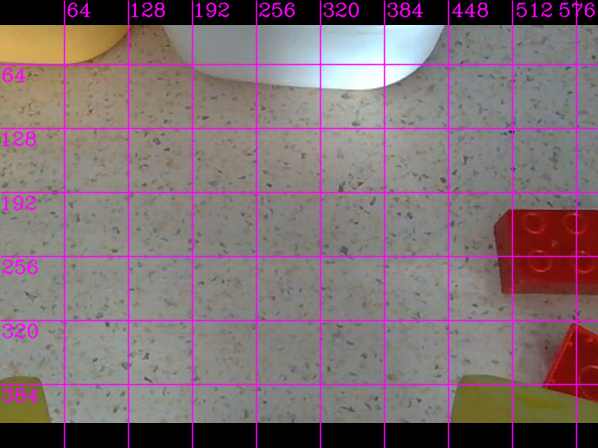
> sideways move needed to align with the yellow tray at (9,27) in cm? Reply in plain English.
The left/right displacement of the yellow tray at (9,27) relative to the tool tip is 11.8 centimetres to the left.
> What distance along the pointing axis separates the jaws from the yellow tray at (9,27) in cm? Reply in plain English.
Along the gripper's pointing direction, the yellow tray at (9,27) lies ahead of the fingertips by 20.6 centimetres.
